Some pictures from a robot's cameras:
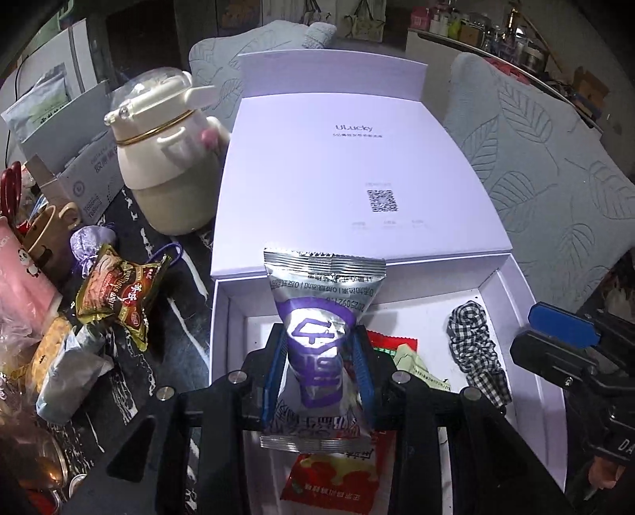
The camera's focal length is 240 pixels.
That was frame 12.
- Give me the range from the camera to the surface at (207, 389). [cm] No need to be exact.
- About 7 centimeters.
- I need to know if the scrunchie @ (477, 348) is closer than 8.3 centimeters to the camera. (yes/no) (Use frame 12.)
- No.
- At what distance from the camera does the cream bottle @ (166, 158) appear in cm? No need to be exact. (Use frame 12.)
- About 15 centimeters.
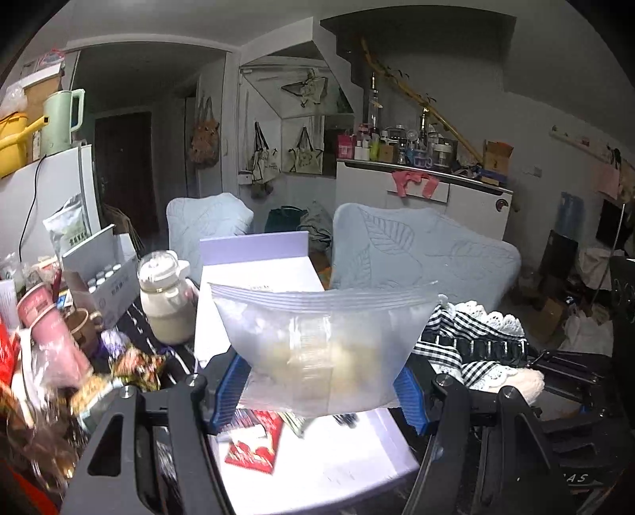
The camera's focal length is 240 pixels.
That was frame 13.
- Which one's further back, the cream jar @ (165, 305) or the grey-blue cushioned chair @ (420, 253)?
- The grey-blue cushioned chair.
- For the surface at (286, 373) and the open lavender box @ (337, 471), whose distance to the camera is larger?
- The open lavender box @ (337, 471).
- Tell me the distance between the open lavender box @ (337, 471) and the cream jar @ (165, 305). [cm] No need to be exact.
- About 35 centimeters.
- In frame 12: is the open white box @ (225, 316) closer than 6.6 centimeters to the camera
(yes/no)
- No.
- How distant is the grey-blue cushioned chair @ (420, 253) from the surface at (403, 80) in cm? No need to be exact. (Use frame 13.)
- About 175 centimeters.
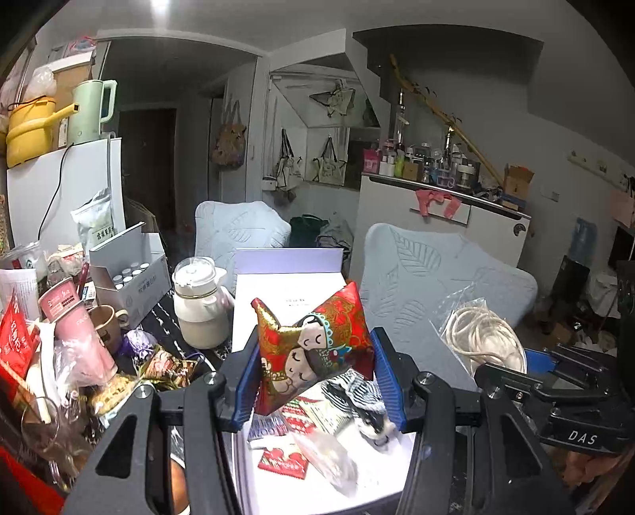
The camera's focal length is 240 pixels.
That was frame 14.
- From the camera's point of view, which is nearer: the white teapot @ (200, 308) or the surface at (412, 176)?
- The white teapot @ (200, 308).
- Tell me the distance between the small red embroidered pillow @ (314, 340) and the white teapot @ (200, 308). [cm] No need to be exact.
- About 33 centimeters.
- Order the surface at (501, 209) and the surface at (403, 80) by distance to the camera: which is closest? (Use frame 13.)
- The surface at (501, 209).
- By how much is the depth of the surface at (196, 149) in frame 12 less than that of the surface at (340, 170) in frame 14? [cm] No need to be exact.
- 230 centimeters.
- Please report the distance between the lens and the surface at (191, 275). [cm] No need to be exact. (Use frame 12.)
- About 20 centimeters.
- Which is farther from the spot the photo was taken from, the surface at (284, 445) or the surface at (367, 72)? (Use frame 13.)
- The surface at (367, 72).
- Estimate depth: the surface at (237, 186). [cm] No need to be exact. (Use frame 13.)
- About 184 centimeters.
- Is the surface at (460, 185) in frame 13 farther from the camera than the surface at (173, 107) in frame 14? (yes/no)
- No.
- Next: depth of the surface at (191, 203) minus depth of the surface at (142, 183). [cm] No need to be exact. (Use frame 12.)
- About 4 centimeters.
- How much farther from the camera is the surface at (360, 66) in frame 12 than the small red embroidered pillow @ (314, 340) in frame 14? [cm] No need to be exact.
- 11 centimeters.
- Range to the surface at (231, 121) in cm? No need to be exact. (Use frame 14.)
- About 186 centimeters.
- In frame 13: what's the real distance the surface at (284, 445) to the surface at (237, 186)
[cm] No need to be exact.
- About 193 centimeters.
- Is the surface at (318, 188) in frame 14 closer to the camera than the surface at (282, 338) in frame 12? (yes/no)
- No.
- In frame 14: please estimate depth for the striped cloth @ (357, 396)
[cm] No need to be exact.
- About 27 centimeters.
